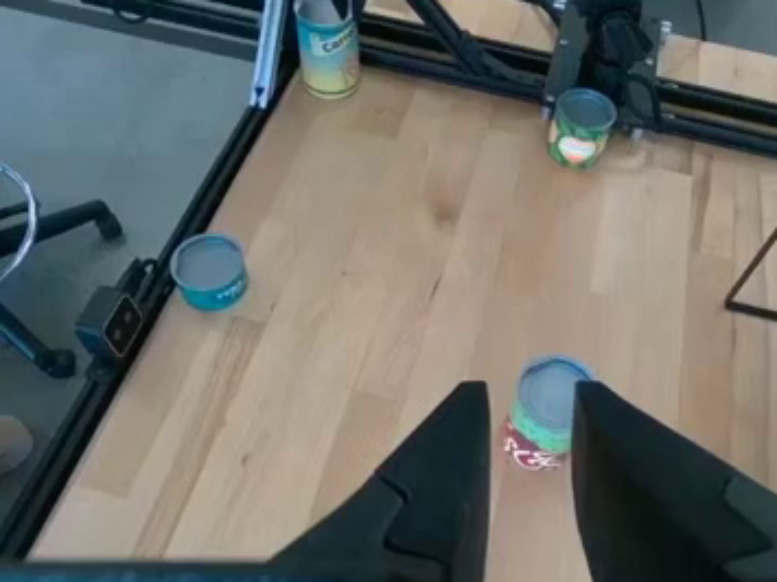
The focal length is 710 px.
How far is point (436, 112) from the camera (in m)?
0.815
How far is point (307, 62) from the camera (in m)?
0.781
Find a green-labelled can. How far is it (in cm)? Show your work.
Pixel: (585, 110)
Opposite edges: (567, 165), (592, 91)
Size in the image = sqrt((592 - 567)^2 + (165 - 91)^2) = 78 px
Real size ≈ 8.4 cm
Distance from the camera = focal length * real size / size in the image = 710 * 8.4 / 78 = 76.5 cm
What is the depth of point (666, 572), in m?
0.070
